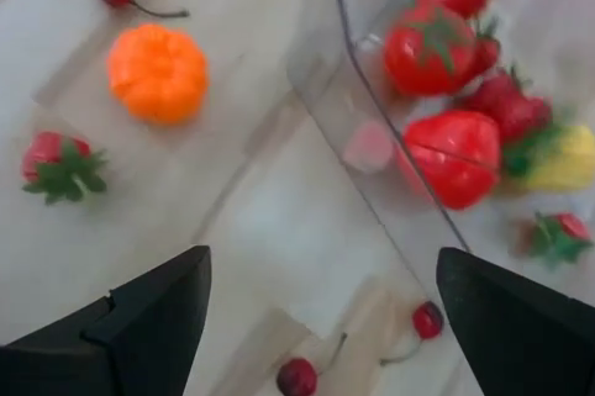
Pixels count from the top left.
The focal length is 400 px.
**Question:** Checking: how far is the small dark red round fruit seen at (427, 315) from my camera right now? Measure in cm.
**Answer:** roughly 25.0 cm

**Question:** How wide is the tomato seen at (430, 42), for grasping purposes? Measure in cm.
**Answer:** roughly 5.2 cm

**Question:** Give me the width of the orange pumpkin, please. Measure in cm.
**Answer:** roughly 5.0 cm

**Question:** Estimate the camera's range to the orange pumpkin. Measure in cm.
**Answer:** roughly 20.2 cm

